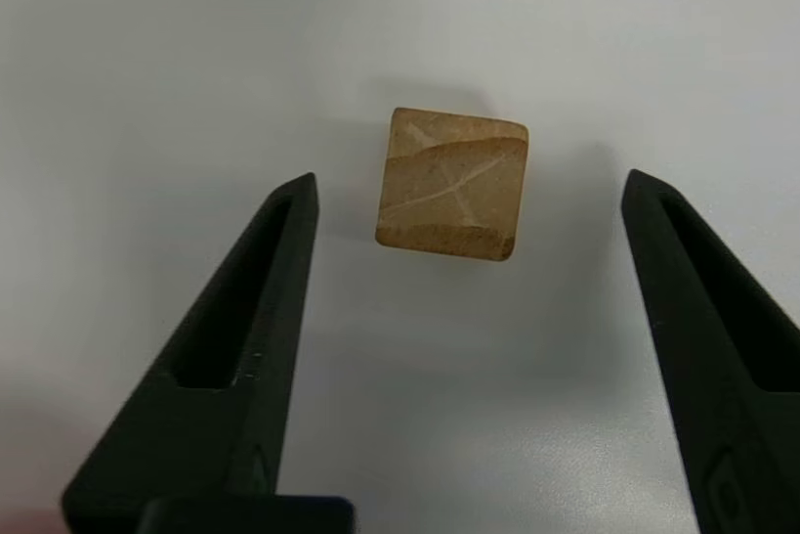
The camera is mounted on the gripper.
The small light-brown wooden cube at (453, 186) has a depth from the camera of 11 centimetres.
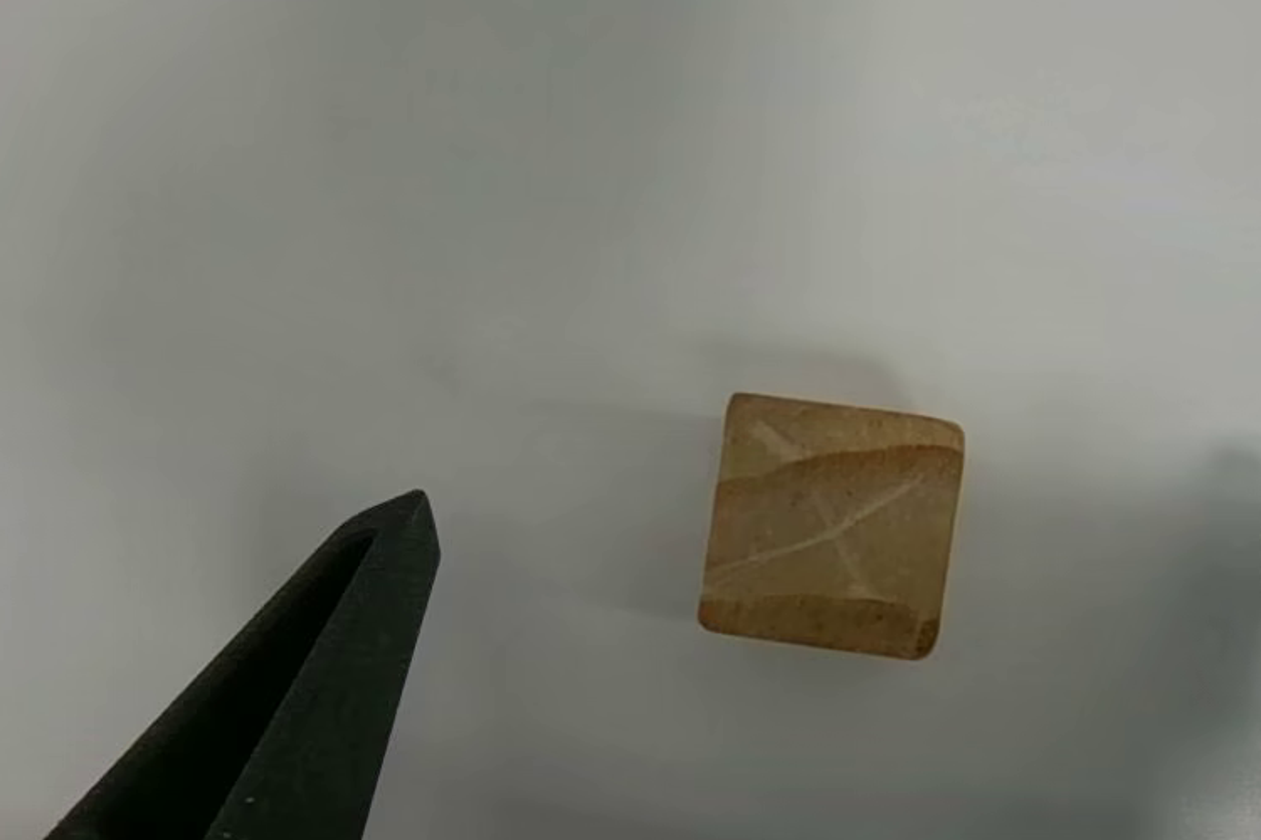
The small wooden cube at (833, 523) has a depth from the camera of 11 centimetres.
